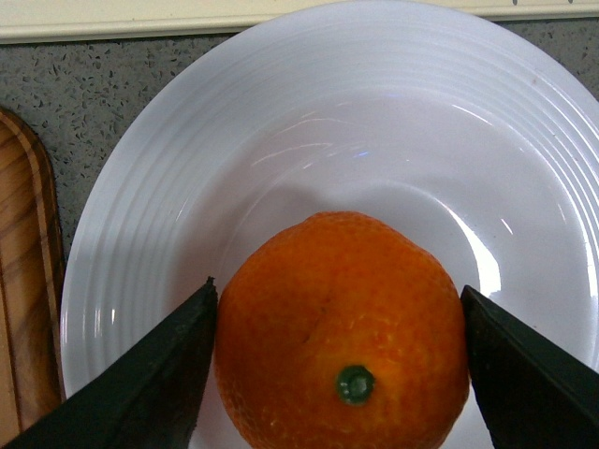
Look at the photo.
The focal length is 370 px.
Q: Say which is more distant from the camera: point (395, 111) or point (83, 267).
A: Point (395, 111).
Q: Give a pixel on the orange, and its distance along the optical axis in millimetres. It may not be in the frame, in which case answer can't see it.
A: (342, 332), 78 mm
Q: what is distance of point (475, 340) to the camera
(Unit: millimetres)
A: ~90 mm.
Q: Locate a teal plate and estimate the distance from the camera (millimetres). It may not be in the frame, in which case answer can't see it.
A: can't see it
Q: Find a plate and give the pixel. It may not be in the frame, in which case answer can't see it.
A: (373, 140)
